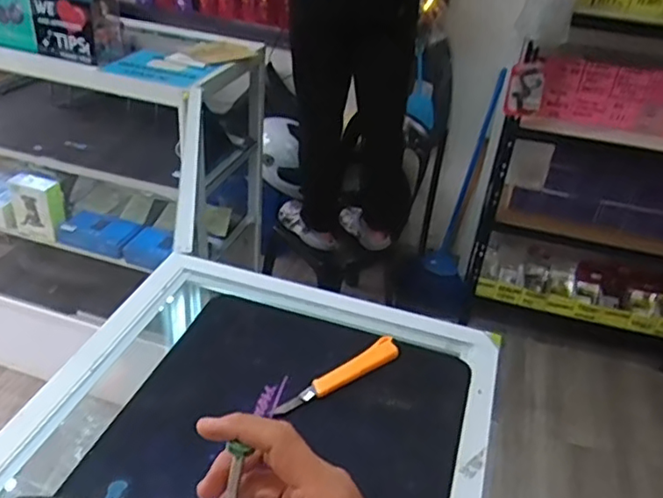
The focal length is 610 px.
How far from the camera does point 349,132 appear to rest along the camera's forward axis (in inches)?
78.77

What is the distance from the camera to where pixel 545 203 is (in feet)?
7.01

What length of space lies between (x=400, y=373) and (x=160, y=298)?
28.3 centimetres

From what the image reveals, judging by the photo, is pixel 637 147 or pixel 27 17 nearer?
pixel 27 17

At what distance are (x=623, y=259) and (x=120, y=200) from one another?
1.65 meters

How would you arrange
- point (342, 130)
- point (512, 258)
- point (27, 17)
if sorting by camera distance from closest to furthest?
point (27, 17) < point (342, 130) < point (512, 258)

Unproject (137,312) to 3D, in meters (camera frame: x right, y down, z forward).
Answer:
(-0.213, 0.070, 0.666)

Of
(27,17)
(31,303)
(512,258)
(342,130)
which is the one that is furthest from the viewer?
(512,258)

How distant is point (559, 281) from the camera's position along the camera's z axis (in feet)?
7.23

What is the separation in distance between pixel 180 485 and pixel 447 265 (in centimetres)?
205.2

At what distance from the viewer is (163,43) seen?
2.38 m

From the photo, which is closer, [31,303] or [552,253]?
[31,303]

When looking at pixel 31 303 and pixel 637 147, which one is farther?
pixel 637 147

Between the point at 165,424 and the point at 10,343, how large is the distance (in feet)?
5.20

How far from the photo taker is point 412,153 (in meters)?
2.12

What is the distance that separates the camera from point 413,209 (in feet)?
7.75

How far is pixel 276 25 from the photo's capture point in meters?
2.61

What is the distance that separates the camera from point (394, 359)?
0.63m

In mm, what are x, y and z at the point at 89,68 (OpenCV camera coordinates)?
(-555, -413, 1388)

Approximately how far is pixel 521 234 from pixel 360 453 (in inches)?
67.67

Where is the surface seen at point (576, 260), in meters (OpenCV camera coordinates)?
(0.877, 0.042, 2.169)

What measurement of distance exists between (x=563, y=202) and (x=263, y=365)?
1762 mm

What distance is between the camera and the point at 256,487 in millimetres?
383
